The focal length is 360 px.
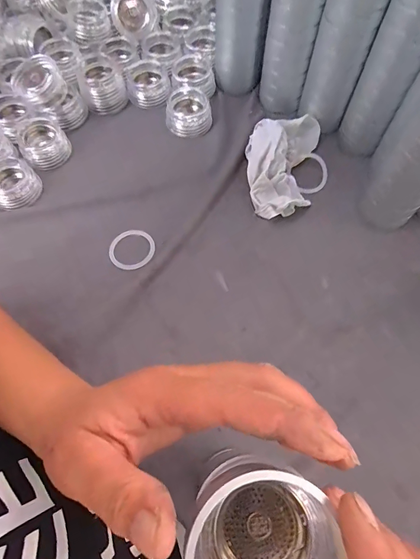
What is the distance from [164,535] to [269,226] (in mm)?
378

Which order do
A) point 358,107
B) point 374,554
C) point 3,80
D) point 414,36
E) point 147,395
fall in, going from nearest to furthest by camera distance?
point 374,554 → point 147,395 → point 414,36 → point 358,107 → point 3,80

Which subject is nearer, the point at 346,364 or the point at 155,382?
the point at 155,382

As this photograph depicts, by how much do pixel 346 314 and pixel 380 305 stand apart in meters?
0.038

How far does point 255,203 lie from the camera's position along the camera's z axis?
0.456 metres

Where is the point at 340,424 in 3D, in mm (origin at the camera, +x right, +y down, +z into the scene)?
(133, 148, 365)

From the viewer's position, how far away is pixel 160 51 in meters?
0.552

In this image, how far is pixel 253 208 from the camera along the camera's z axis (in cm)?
45.8

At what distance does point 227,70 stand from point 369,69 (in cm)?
19.9

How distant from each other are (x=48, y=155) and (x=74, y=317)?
226 millimetres

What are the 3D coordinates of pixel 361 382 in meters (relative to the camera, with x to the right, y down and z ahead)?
(0.159, 0.109, 0.382)

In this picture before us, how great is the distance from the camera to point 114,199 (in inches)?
18.75

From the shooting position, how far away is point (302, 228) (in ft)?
1.496

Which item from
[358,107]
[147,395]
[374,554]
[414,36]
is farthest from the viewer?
[358,107]

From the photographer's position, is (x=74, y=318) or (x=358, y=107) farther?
(x=358, y=107)

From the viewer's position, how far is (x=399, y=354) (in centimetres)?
38.7

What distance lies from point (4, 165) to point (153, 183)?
0.617ft

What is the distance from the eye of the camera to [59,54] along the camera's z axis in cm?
53.1

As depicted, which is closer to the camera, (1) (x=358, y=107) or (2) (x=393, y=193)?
(2) (x=393, y=193)

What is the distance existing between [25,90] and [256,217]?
33.2 centimetres

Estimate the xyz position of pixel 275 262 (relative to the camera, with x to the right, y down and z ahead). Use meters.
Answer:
(0.077, -0.019, 0.435)

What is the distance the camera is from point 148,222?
45.9 centimetres

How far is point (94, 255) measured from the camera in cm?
43.4
